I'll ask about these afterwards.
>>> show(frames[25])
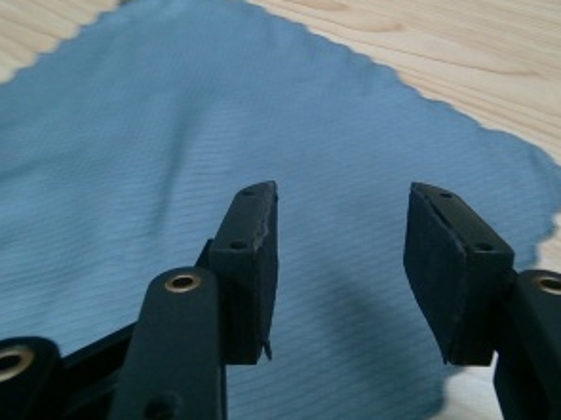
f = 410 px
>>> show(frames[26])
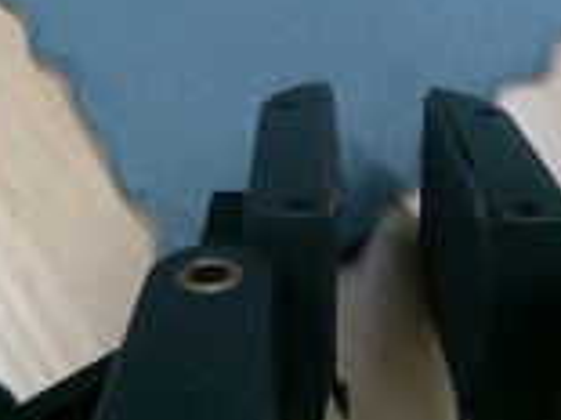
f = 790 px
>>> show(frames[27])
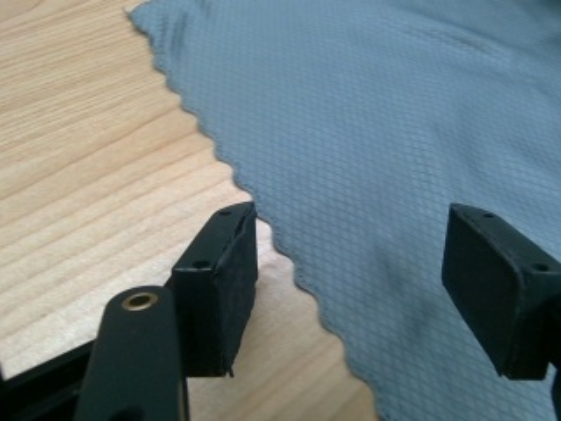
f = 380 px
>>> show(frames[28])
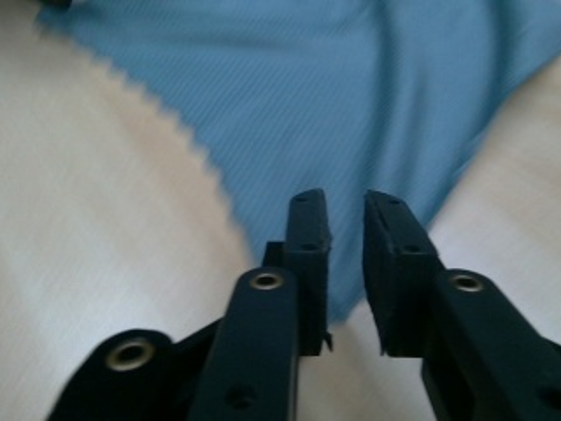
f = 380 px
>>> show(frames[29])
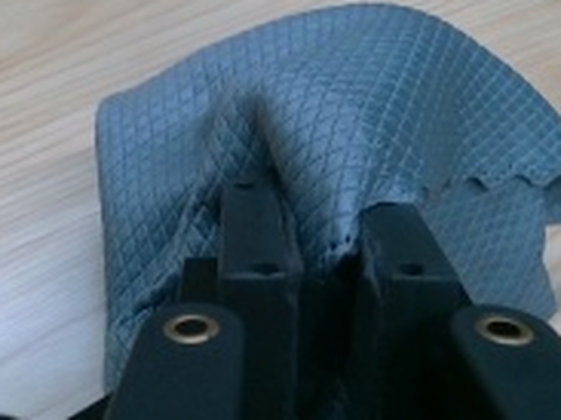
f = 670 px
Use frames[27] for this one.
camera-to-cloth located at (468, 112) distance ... 6 inches
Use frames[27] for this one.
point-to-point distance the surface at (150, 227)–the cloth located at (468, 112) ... 5 inches
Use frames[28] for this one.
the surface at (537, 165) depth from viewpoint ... 6 inches
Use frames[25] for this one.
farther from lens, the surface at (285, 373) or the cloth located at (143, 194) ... the cloth located at (143, 194)
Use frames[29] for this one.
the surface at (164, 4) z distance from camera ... 8 inches
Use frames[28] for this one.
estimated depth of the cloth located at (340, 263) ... 5 inches
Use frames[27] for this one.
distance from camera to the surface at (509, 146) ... 5 inches
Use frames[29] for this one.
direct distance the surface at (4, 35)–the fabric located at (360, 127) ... 6 inches
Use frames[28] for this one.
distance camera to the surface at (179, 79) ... 7 inches
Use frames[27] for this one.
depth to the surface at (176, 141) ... 5 inches
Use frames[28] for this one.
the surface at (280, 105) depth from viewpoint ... 7 inches
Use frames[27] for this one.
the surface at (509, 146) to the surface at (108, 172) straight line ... 6 inches
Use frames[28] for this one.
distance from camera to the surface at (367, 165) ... 6 inches
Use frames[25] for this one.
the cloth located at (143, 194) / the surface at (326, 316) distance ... 3 inches
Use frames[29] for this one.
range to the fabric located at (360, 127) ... 4 inches
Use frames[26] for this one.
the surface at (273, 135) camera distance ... 3 inches
